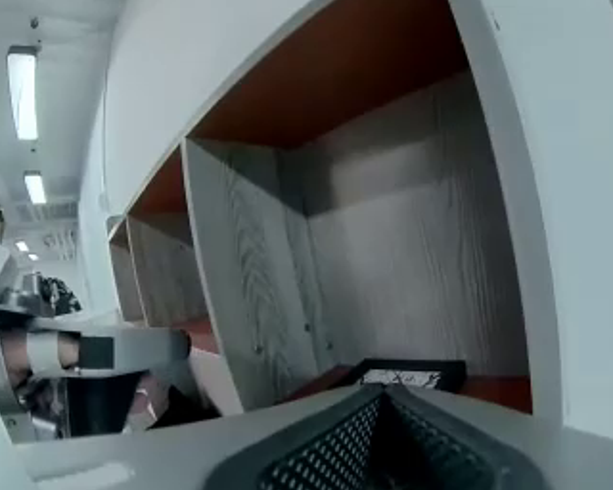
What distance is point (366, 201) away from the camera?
0.281 metres

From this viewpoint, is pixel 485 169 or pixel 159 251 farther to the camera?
pixel 159 251

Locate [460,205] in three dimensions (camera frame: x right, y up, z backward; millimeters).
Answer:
(124, 33, -211)

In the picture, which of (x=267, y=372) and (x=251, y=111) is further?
(x=267, y=372)

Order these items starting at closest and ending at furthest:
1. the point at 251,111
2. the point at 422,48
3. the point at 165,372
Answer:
the point at 422,48 → the point at 251,111 → the point at 165,372

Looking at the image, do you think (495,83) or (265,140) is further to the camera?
(265,140)

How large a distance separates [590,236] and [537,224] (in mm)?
132

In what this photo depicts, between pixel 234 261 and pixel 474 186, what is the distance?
0.737 ft

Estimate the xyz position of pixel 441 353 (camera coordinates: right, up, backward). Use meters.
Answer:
(0.122, -0.104, -0.240)

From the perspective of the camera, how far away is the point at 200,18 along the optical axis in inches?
21.06

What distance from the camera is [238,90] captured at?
0.206 meters

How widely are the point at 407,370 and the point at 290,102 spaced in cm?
26.7

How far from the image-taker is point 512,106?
0.245ft

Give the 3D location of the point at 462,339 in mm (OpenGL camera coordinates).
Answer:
(134, -86, -223)

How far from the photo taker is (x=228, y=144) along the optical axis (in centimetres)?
29.5

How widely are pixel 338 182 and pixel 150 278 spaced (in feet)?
1.264

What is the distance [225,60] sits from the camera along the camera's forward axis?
17.91 inches

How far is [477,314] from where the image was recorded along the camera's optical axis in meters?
0.210

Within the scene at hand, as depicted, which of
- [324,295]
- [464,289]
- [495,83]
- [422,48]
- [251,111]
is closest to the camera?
[495,83]

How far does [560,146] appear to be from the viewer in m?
0.145

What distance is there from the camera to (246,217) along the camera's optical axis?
0.298m

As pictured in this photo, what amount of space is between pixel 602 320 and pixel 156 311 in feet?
1.968

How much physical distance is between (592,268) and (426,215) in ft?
0.468
